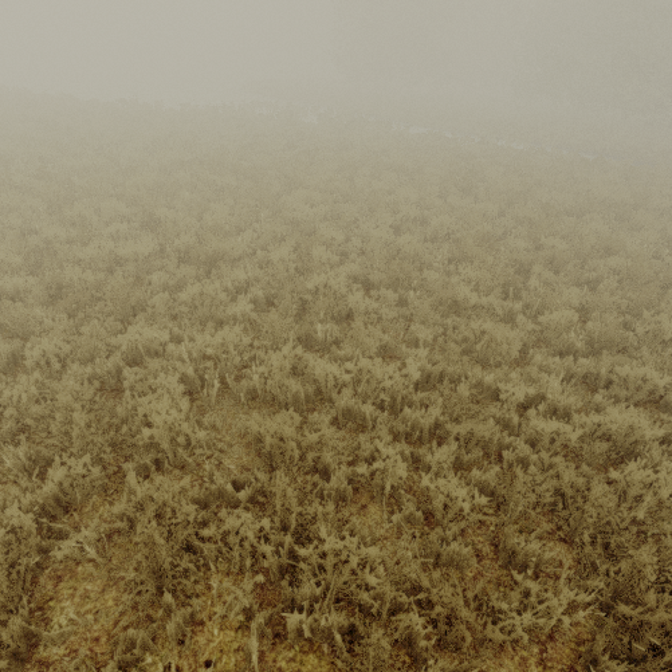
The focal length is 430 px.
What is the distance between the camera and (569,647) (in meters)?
3.36

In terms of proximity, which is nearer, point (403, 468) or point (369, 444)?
point (403, 468)

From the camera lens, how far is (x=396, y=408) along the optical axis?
5266mm

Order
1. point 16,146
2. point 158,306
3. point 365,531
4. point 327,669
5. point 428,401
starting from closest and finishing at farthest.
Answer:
point 327,669 → point 365,531 → point 428,401 → point 158,306 → point 16,146

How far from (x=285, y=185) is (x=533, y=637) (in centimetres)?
1218

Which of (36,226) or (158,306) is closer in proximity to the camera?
(158,306)

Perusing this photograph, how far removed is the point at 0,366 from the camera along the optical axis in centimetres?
463

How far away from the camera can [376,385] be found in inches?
203

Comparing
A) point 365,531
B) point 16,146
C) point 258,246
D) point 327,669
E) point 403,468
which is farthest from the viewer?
point 16,146

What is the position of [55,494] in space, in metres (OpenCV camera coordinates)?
(-2.42, 1.36, 3.69)

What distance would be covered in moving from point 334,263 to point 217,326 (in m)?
3.03

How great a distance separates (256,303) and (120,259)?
2898mm

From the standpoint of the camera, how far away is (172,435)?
4.21 metres

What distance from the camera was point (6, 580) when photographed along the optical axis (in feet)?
10.2

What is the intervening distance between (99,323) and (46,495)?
2.95m

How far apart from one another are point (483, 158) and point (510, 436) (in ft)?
51.0

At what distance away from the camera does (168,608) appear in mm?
3242

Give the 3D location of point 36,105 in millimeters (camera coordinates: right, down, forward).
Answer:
(-15201, -11758, 20974)

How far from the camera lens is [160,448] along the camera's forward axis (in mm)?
4203

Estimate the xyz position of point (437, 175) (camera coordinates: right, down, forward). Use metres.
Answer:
(3.43, -5.46, 14.37)

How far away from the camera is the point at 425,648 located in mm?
3263

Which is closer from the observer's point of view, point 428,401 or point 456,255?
point 428,401
